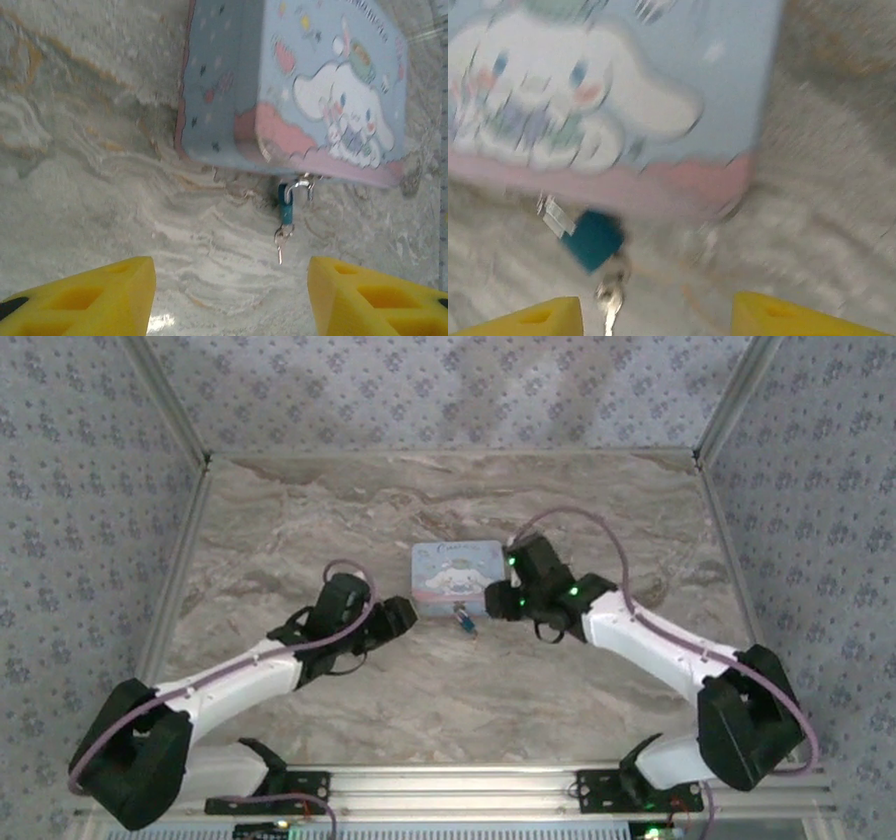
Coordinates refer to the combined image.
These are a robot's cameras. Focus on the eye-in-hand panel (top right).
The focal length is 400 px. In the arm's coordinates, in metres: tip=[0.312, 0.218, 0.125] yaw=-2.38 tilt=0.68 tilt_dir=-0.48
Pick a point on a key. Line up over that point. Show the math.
Key: pixel (611, 311)
Spot straight below the gripper: (713, 276)
Error right in the picture: about -0.054 m
Error up in the picture: about -0.018 m
Picture right, in the arm's axes = (cos(yaw), sin(yaw)) = (cos(-2.38), sin(-2.38)) = (-0.724, -0.690)
Picture up, in the arm's axes = (-sin(yaw), cos(yaw)) = (0.690, -0.724)
Move = error right * picture right + error up * picture up = -0.054 * (-0.724, -0.690) + (-0.018) * (0.690, -0.724) = (0.027, 0.050) m
New position = tip + move = (0.312, 0.218) + (0.027, 0.050) = (0.339, 0.268) m
Distance to move = sqrt(0.027^2 + 0.050^2) = 0.057 m
Lined up to begin with (within 0.02 m)? 0.057 >= 0.02, so no
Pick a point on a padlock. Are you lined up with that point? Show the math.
Padlock: pixel (593, 240)
Spot straight below the gripper: (713, 276)
Error right in the picture: about -0.058 m
Error up in the picture: about 0.019 m
Picture right, in the arm's axes = (cos(yaw), sin(yaw)) = (cos(-2.38), sin(-2.38)) = (-0.724, -0.690)
Picture up, in the arm's axes = (-sin(yaw), cos(yaw)) = (0.690, -0.724)
Move = error right * picture right + error up * picture up = -0.058 * (-0.724, -0.690) + 0.019 * (0.690, -0.724) = (0.055, 0.026) m
New position = tip + move = (0.312, 0.218) + (0.055, 0.026) = (0.367, 0.244) m
Distance to move = sqrt(0.055^2 + 0.026^2) = 0.061 m
Lined up (within 0.02 m)? 0.061 >= 0.02, so no
